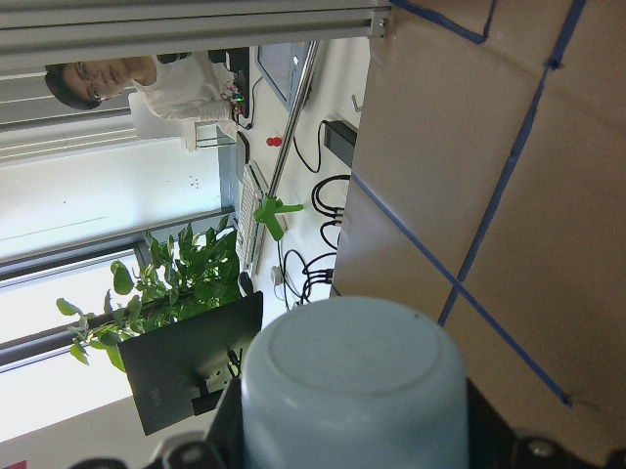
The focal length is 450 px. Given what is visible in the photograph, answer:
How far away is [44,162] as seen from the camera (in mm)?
3241

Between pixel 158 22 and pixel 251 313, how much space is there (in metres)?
0.744

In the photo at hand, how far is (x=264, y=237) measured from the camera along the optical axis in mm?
1353

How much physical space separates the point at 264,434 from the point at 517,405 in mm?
467

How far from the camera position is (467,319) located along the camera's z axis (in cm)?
52.6

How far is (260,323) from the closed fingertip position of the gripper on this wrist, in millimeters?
953

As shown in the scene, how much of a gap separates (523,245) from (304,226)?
2.198 ft

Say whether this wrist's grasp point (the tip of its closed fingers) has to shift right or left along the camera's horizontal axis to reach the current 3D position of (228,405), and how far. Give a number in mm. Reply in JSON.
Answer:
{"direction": "left", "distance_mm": 37}

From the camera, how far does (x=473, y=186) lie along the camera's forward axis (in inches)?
18.36

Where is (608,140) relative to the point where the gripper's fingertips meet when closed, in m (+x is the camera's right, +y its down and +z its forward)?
(0.206, -0.128, 0.175)

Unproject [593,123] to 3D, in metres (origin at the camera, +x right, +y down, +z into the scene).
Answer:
(0.210, -0.084, 0.343)

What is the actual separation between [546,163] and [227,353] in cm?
88.8

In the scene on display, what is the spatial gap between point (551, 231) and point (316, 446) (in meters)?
0.369

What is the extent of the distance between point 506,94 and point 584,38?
0.262 ft

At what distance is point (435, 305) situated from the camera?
0.572 metres

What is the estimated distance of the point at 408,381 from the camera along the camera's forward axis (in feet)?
0.336

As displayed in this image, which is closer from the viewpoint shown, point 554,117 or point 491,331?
point 554,117

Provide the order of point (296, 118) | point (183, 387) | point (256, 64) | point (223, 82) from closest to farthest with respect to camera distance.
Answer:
point (296, 118)
point (256, 64)
point (183, 387)
point (223, 82)

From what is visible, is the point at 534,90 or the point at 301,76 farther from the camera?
the point at 301,76

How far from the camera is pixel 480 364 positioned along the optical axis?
0.524m

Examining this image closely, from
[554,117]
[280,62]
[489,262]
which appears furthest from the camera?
[280,62]

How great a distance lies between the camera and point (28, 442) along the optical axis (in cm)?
228.4

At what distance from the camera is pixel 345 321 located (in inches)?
4.91

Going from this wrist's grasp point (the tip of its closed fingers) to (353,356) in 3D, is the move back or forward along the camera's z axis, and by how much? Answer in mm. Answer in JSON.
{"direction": "back", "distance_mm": 50}

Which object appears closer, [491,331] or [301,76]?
[491,331]

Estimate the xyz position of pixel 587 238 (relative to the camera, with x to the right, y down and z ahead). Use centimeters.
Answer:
(22.2, 0.4, 37.0)

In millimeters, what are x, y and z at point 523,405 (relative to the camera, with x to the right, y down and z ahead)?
(220, 180, 479)
